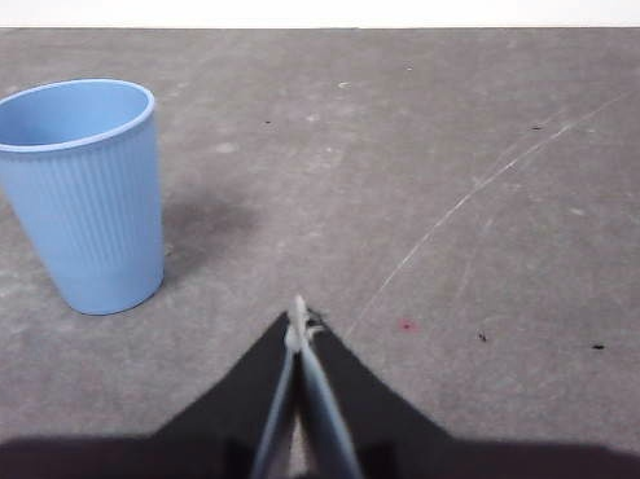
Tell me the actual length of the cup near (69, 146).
11.9 centimetres
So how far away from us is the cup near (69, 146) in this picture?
24.8 centimetres
